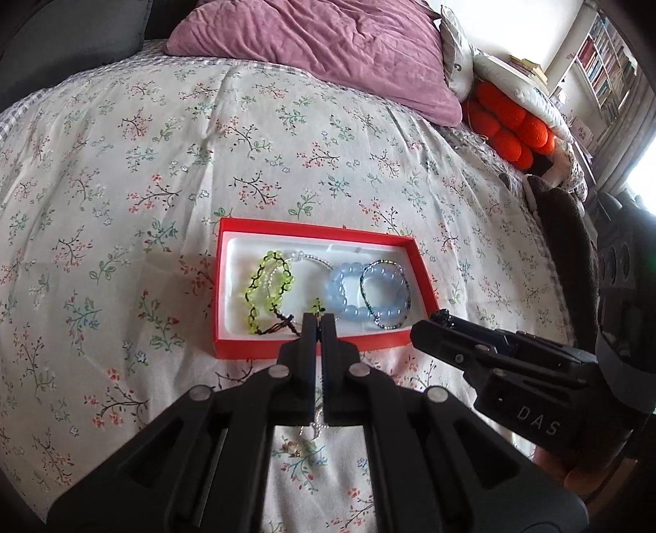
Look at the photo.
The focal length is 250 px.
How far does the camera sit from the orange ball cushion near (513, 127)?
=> Around 57.6 cm.
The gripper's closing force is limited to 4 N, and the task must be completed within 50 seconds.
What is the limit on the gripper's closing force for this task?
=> 4 N
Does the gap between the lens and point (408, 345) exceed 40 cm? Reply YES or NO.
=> NO
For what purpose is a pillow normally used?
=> It is normally used to support the head while resting or sleeping.
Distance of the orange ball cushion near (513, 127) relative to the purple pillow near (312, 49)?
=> Roughly 69.5 cm.
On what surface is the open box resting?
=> It is resting on a bed covered with floral-patterned fabric.
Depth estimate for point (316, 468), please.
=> 14.8 cm, roughly.
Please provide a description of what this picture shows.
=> A black gripper is positioned over a bed with floral bedding, on which a shallow red box with a white interior holds several bracelets, with pillows and cushions behind it.
